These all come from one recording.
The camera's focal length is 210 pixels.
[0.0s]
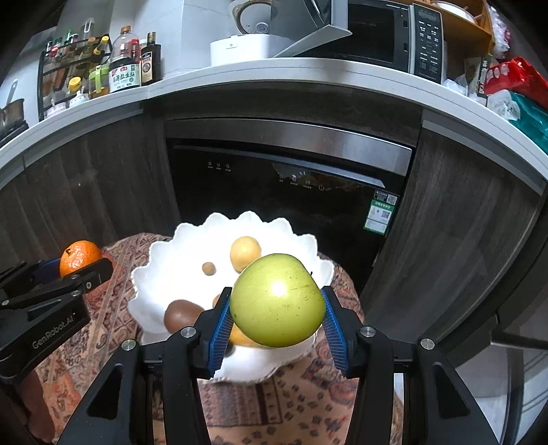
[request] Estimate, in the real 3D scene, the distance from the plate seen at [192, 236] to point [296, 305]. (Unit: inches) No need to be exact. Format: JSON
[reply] {"estimate_in": 12}
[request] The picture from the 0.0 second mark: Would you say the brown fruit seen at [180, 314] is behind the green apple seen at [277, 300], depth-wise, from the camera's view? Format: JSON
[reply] {"estimate": true}
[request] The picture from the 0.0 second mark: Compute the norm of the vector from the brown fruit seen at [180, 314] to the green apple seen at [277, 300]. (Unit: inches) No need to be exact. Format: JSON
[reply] {"estimate_in": 8}
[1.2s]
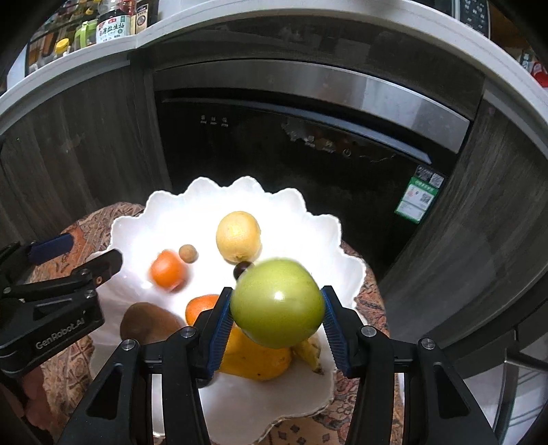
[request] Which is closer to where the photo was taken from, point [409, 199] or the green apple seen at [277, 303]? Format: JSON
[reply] {"estimate": "green apple seen at [277, 303]"}
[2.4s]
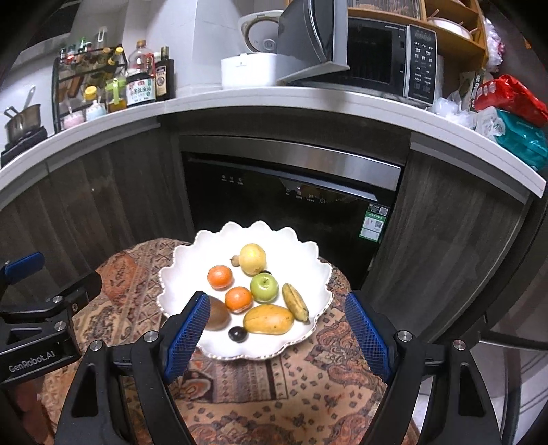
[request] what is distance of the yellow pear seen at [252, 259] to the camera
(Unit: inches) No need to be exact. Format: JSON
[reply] {"estimate_in": 15}
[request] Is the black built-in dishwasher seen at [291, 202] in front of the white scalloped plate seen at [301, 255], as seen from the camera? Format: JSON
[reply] {"estimate": false}
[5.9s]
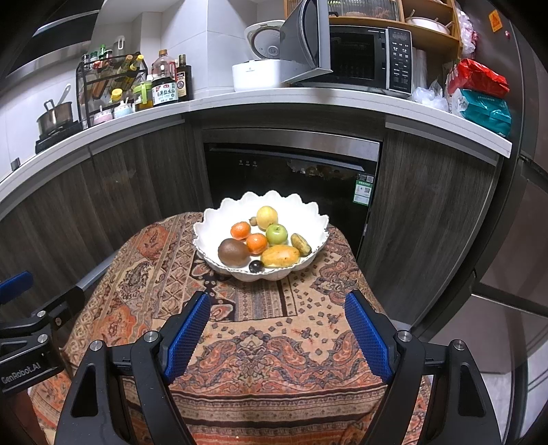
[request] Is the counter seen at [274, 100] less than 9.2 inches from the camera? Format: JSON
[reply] {"estimate": false}
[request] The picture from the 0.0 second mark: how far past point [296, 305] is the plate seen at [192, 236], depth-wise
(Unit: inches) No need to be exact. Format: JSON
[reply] {"estimate_in": 10}
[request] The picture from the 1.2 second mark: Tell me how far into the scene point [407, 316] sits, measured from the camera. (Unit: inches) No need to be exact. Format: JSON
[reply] {"estimate_in": 16}
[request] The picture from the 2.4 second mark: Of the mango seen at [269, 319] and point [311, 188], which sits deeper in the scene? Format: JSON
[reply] {"estimate": "point [311, 188]"}
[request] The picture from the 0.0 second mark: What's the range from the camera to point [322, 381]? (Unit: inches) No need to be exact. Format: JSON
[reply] {"estimate_in": 8}
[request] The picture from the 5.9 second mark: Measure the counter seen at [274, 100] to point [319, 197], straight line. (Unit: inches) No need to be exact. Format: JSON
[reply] {"estimate_in": 12}
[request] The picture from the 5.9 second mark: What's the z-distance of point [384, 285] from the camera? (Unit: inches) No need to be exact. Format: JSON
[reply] {"estimate_in": 25}
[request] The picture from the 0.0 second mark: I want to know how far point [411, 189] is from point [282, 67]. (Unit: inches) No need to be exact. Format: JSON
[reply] {"estimate_in": 12}
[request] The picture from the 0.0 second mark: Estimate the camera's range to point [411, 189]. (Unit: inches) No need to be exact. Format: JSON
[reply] {"estimate_in": 12}
